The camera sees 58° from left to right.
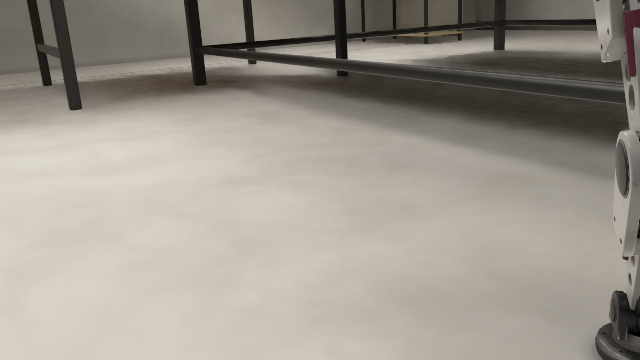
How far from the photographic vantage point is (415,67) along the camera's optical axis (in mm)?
1784

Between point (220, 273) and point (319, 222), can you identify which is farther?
point (319, 222)

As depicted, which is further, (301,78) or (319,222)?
(301,78)

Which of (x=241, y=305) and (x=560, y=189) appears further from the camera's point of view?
(x=560, y=189)

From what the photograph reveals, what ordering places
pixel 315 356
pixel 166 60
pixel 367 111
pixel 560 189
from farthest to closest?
1. pixel 166 60
2. pixel 367 111
3. pixel 560 189
4. pixel 315 356

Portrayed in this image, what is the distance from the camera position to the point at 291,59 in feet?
8.138

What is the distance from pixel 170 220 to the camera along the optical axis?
1281 mm

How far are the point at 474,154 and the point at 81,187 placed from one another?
1099 millimetres

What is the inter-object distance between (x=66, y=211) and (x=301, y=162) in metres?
0.645

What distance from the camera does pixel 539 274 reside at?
0.934 m

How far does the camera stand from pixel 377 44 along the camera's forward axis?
6432 millimetres

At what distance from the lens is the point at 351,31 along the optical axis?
281.85 inches

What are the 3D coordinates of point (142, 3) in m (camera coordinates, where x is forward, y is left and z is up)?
(5.890, 1.798, 1.787)

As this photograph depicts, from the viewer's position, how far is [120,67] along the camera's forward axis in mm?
5419

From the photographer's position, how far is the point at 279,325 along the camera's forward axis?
82.9 centimetres

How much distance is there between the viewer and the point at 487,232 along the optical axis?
1113 millimetres

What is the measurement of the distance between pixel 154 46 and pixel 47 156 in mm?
4350

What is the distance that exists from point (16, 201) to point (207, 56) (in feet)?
16.019

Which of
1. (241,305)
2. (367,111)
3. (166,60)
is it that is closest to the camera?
(241,305)

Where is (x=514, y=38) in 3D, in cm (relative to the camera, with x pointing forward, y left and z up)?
(610.1, -204.0, 148.4)

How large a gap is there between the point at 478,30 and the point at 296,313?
7.801m

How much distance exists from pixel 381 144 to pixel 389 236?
771mm

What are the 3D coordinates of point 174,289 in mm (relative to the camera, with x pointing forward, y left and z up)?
(957, 239, -180)
